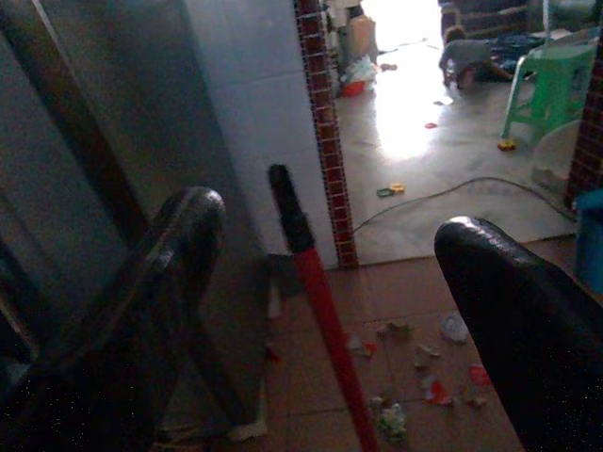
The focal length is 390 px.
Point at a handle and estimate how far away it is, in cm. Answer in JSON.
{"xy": [315, 300], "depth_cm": 32.9}
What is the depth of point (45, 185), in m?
0.560
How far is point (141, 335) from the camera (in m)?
0.062
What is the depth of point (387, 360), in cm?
108.0
